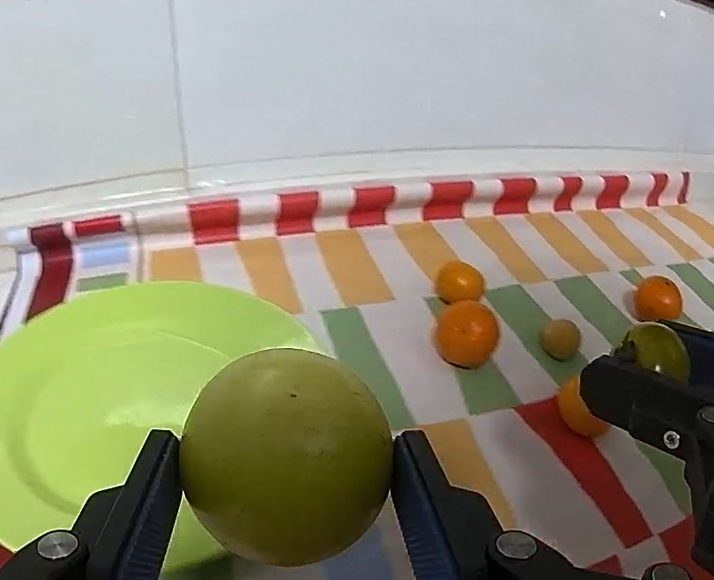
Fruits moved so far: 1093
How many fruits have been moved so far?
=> So far, 1093 fruits have been moved.
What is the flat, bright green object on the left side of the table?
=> It is a plate.
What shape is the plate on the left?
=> Round
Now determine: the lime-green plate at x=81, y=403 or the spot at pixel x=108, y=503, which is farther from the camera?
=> lime-green plate at x=81, y=403
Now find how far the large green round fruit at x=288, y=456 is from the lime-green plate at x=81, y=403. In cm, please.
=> 23.3
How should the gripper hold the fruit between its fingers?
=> Gently but firmly, without squeezing hard
